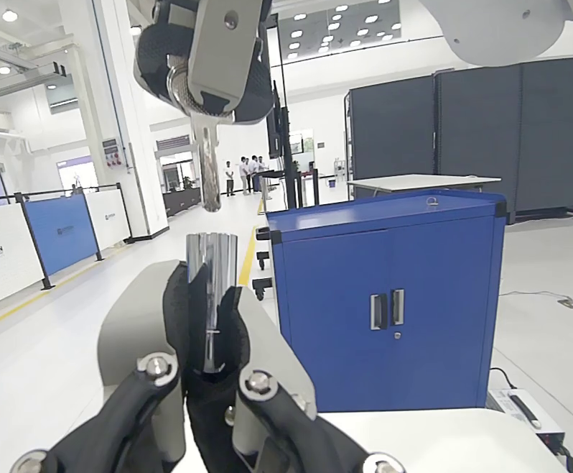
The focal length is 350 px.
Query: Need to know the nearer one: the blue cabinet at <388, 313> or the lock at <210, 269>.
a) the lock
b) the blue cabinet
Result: a) the lock
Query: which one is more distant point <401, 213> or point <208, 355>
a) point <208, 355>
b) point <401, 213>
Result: b) point <401, 213>
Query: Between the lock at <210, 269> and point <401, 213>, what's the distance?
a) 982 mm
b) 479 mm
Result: a) 982 mm
